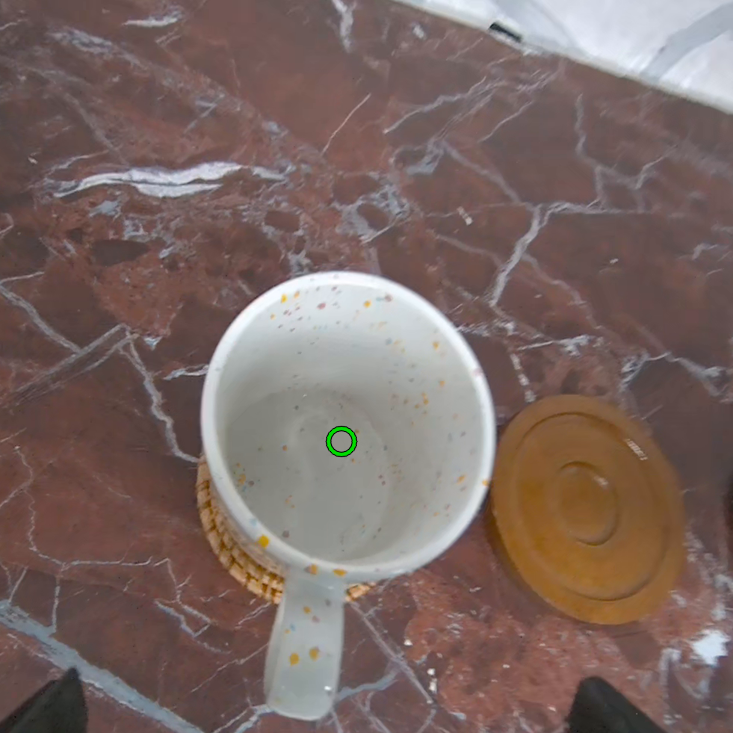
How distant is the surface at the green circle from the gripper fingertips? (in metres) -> The fingertips are 0.151 m from the surface at the green circle.
